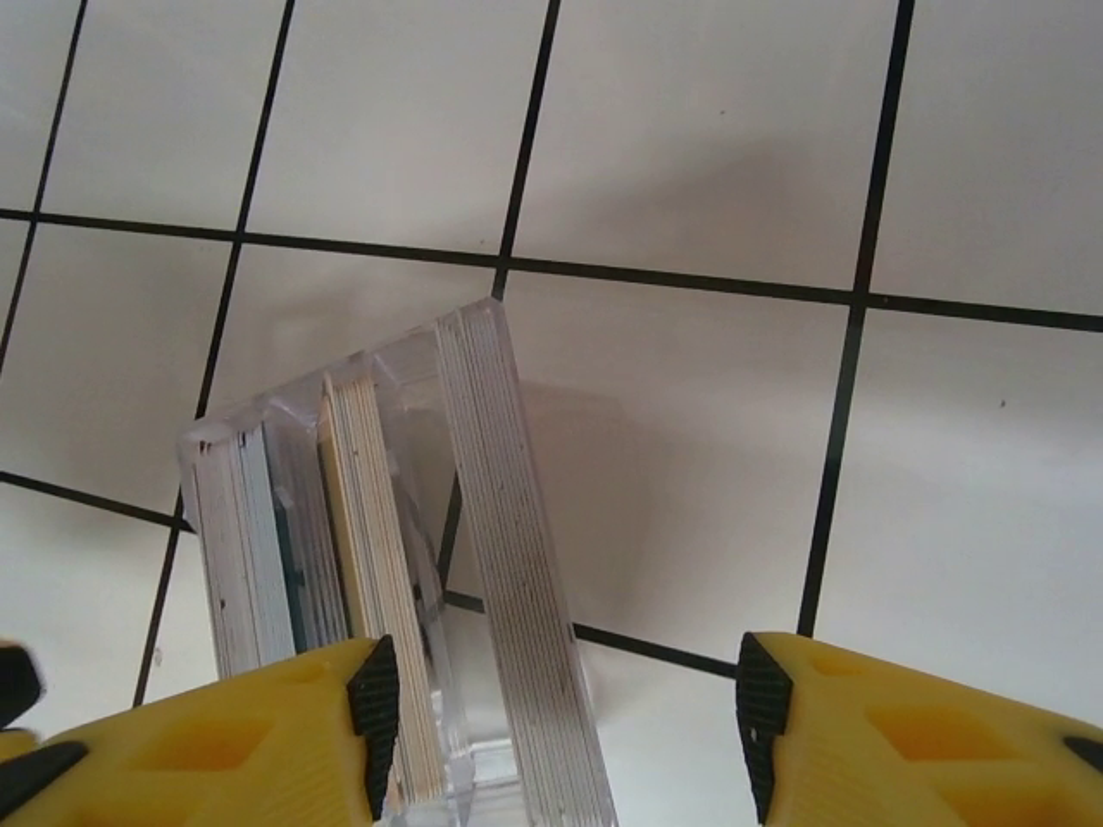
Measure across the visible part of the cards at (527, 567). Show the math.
Physical span ≈ 1.4 cm
Edges: (482, 577), (555, 561)
Span in the image = √((555 − 482)² + (577 − 561)²) = 75 px
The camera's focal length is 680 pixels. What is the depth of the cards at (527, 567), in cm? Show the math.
Depth = focal length × physical span ÷ span in the image = 680 × 1.4 ÷ 75 = 12.7 cm
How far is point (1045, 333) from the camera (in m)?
0.16
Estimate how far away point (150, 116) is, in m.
0.25
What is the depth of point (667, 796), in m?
0.17
